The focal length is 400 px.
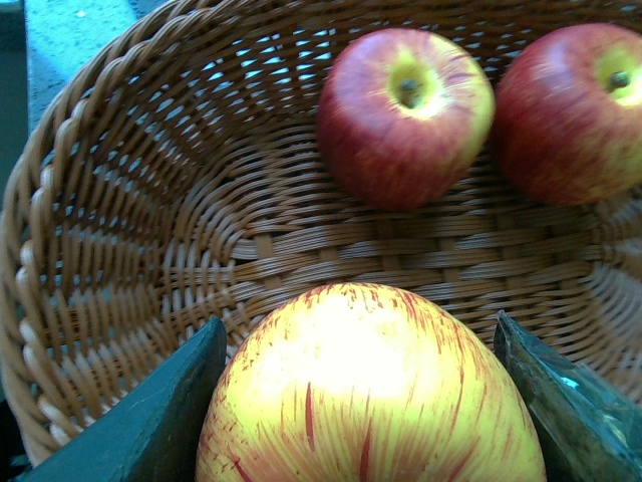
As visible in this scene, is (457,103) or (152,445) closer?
(152,445)

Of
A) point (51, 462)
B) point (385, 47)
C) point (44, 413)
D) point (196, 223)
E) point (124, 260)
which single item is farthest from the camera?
point (196, 223)

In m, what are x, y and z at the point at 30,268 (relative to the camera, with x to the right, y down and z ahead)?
(-0.099, 0.008, 0.135)

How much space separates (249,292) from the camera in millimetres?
195

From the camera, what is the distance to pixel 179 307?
19.0 centimetres

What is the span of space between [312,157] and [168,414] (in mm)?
160

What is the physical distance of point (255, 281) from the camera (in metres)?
0.196

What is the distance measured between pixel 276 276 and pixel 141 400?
0.130 meters

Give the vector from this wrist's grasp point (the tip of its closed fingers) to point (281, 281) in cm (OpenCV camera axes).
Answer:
(-2.8, -0.4, 9.5)

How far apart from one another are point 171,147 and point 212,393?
0.445ft

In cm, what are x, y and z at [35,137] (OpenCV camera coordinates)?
(-10.1, -3.9, 14.0)

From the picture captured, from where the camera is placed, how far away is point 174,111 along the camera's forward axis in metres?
0.175

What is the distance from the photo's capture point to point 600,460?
0.063 m

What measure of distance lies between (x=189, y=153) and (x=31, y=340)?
0.336ft

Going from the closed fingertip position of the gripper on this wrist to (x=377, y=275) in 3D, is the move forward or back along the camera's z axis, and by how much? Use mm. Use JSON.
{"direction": "forward", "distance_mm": 99}

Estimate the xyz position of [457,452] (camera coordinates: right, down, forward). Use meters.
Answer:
(0.022, 0.032, 0.062)

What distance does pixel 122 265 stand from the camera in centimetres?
17.6

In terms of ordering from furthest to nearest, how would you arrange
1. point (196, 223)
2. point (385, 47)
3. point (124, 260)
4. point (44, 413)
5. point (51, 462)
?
point (196, 223) → point (124, 260) → point (385, 47) → point (44, 413) → point (51, 462)

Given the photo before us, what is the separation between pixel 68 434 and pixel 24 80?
18.6cm

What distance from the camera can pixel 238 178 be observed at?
0.201 metres

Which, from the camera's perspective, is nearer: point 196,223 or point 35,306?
point 35,306

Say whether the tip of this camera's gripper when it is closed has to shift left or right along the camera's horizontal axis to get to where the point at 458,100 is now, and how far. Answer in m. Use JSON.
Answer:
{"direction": "right", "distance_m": 0.043}

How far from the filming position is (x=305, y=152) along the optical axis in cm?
20.7

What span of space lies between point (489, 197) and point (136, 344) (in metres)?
0.185

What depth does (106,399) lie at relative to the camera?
15.0cm

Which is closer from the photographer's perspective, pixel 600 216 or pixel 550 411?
pixel 550 411

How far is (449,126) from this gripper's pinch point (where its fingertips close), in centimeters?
8.8
